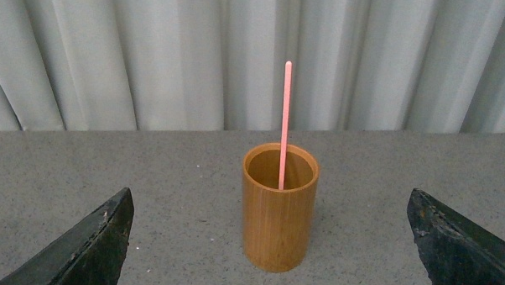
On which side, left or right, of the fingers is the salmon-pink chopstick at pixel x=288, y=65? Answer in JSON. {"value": "right"}
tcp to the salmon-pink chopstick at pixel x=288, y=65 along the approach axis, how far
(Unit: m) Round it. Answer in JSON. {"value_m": 0.28}
